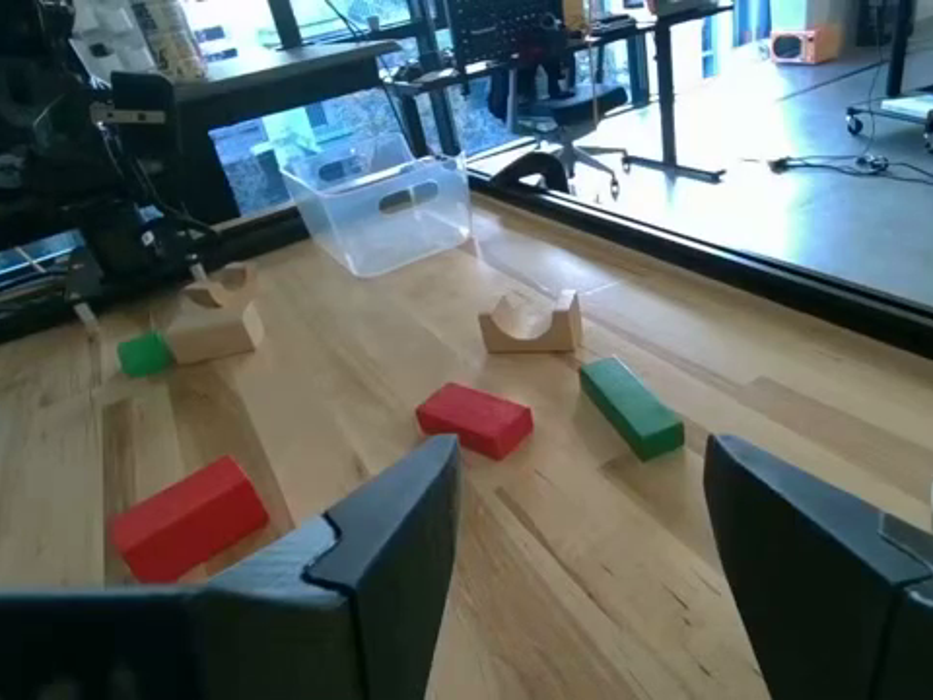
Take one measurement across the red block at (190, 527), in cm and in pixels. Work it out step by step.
Real size ~ 3.9 cm
Endpoints: (167, 488), (208, 556)
Size in pixels = sqrt((208 - 167)**2 + (556 - 488)**2) = 79 px
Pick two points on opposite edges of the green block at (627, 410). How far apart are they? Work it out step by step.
Real size ~ 2.7 cm
Endpoints: (613, 425), (648, 389)
Size in pixels = sqrt((648 - 613)**2 + (425 - 389)**2) = 50 px
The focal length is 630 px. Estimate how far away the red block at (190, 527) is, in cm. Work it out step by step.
Distance from the camera = focal length * real size / size in pixels = 630 * 3.9 / 79 = 31.1 cm
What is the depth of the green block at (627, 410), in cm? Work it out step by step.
Distance from the camera = focal length * real size / size in pixels = 630 * 2.7 / 50 = 34.0 cm
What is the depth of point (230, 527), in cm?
30.8
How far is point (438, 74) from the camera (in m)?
2.419
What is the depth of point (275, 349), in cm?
48.7
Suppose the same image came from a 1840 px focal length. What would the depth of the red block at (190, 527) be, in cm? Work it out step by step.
Distance from the camera = focal length * real size / size in pixels = 1840 * 3.9 / 79 = 90.8 cm
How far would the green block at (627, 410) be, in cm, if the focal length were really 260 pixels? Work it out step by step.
Distance from the camera = focal length * real size / size in pixels = 260 * 2.7 / 50 = 14.0 cm
